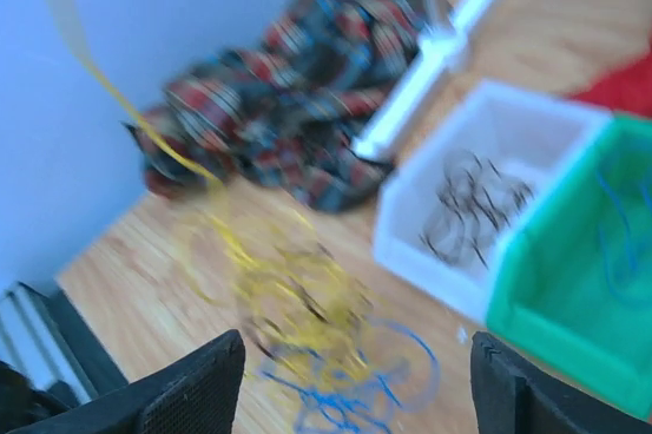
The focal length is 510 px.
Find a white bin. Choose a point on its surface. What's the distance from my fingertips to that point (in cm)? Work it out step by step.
Where the fingertips would meet: at (358, 344), depth ≈ 14.9 cm
White bin: at (527, 130), depth ≈ 44.1 cm
Forward = object depth - fingertip depth = 44.1 - 14.9 = 29.2 cm
Right of the fingertips ≈ 13.6 cm
Down from the fingertips ≈ -14.8 cm
Total distance = sqrt(forward^2 + right^2 + down^2) = sqrt(29.2^2 + 13.6^2 + (-14.8)^2) = 35.4 cm
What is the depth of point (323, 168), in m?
0.549
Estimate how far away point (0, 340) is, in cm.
60.2
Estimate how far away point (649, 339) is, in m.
0.358
